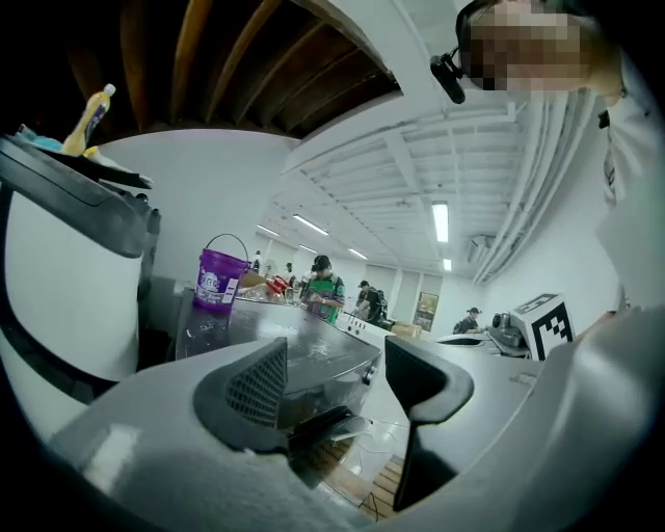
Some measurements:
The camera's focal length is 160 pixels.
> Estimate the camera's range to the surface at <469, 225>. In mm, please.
approx. 2148 millimeters
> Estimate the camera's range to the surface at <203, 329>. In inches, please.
approx. 10.8 inches
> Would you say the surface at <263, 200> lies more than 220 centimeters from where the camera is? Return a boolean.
false
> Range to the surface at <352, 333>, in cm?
approx. 295.5 centimeters
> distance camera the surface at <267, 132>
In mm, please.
approx. 1240 millimeters
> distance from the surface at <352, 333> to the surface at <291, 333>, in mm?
approx. 2807 millimeters
